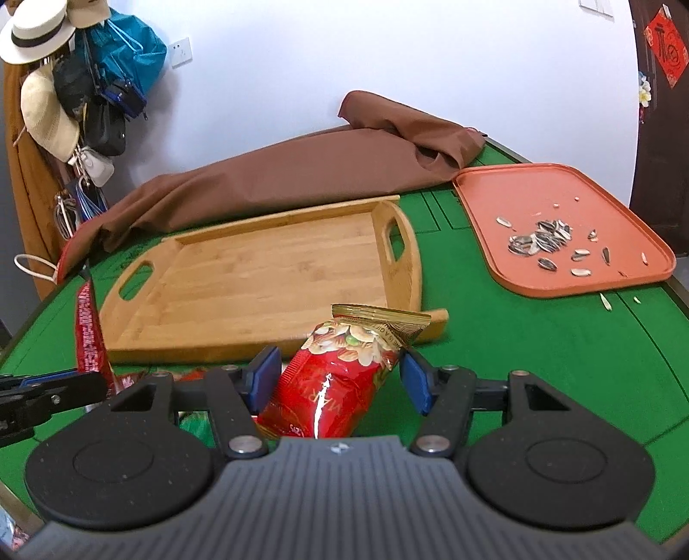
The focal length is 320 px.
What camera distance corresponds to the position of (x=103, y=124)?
2.121ft

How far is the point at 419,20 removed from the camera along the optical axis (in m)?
0.725

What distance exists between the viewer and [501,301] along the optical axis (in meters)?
0.264

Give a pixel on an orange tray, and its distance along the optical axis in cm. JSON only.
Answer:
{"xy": [478, 202], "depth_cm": 43.1}

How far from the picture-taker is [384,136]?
0.600 meters

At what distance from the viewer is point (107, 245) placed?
1.778 ft

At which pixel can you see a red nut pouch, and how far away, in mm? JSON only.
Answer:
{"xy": [336, 387], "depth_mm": 113}

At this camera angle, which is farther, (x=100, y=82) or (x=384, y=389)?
(x=100, y=82)

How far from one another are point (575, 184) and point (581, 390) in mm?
411

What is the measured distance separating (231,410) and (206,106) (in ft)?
3.681

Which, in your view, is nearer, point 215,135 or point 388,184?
point 388,184

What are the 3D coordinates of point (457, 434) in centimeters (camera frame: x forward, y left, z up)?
(6.0, -2.5, -3.5)

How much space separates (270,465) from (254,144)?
3.567 feet

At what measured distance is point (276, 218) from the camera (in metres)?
0.446

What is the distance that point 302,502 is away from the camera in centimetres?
4.2

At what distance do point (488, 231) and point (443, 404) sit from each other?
0.338 meters

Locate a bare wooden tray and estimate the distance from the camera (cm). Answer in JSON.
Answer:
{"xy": [258, 275], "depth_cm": 35.1}

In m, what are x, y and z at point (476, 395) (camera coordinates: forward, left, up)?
(0.086, -0.041, -0.037)

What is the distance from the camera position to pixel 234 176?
0.535 m

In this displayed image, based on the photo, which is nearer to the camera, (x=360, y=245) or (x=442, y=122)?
(x=360, y=245)
